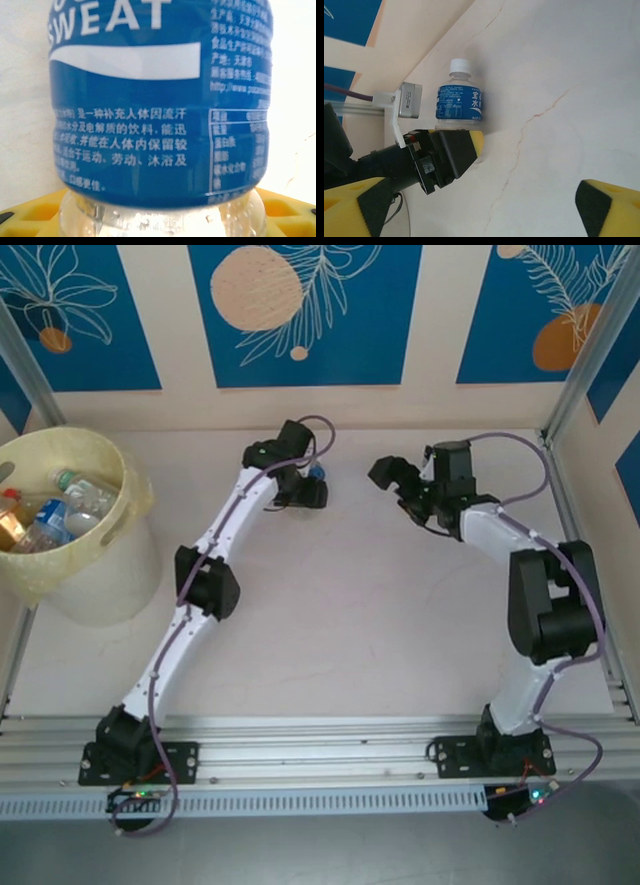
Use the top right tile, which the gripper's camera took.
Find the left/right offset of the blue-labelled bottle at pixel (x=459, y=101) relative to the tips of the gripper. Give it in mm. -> 32 left
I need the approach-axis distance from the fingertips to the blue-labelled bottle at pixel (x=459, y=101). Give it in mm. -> 174
